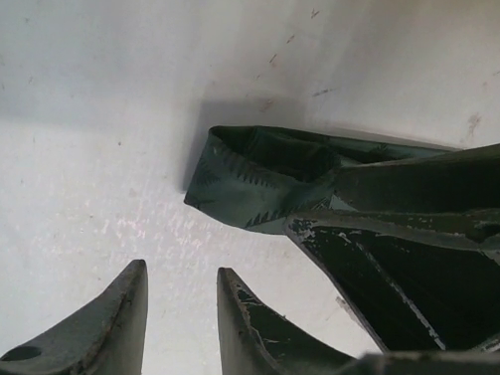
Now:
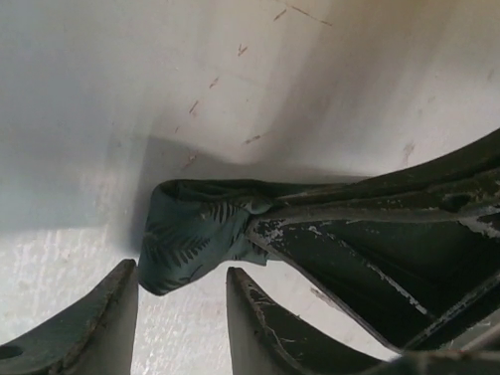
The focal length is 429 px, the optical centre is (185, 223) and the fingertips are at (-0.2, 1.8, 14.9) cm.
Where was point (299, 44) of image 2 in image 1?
[364, 11]
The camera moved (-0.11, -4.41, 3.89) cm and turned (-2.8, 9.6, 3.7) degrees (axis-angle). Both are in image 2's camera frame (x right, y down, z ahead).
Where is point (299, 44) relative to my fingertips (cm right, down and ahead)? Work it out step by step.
In image 1: (364, 11)
Lens distortion: small
With the camera's turn undone = (364, 11) rotated by (2.8, -9.6, -3.7) degrees = (274, -13)
Shift in y = -13 - 44 = -57 px
Pixels from centre = -13 - 223 = -236 px
Depth = (focal length * move down - pixels from centre * move ahead) / shift = (429 * (-4.41) - (-236) * 3.89) / (-57) = (-1891.89 - (-918.04)) / (-57) = -973.85 / (-57) = 17.1 cm
Right of the camera = (x - centre x) * depth / focal length = (299 - 185) * 17.1 / 429 = 4.5 cm
Down from the camera = (y - centre y) * depth / focal length = (44 - 223) * 17.1 / 429 = -7.1 cm
From the fingertips = (right, down, depth) - fingertips = (4.5, -7.1, 17.1) - (-0.2, 1.8, 14.9) = (4.7, -8.9, 2.2) cm
Between the fingers? no
